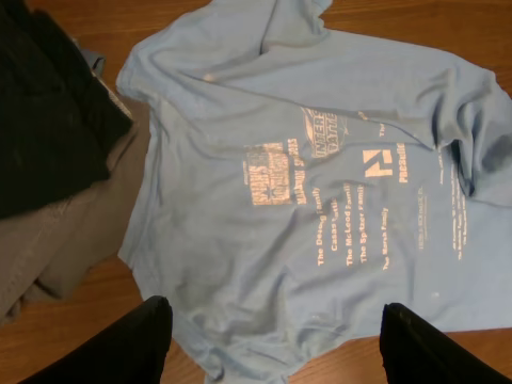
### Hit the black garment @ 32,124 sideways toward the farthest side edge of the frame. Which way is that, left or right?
right

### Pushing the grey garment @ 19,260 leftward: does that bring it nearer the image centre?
no

